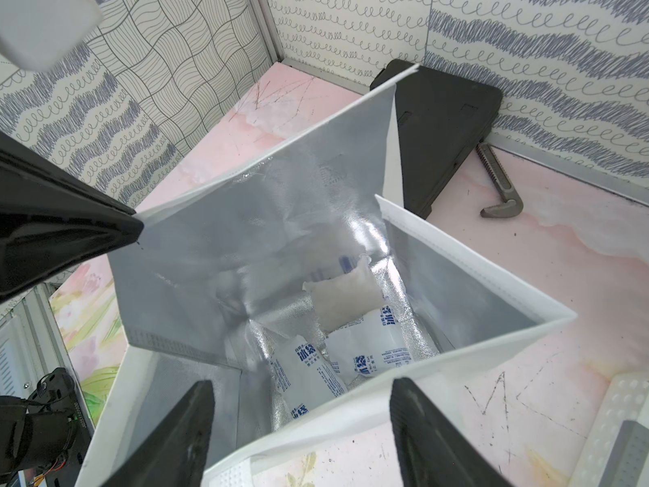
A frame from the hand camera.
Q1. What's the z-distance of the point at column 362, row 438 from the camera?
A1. 0.330 m

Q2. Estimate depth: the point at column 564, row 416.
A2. 0.310 m

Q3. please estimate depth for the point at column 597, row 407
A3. 0.308 m

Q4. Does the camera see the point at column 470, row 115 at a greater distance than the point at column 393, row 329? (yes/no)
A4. yes

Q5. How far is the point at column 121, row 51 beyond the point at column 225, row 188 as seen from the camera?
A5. 0.261 m

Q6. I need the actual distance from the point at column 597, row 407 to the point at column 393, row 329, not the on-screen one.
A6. 0.205 m

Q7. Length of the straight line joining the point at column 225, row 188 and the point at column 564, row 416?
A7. 0.395 m

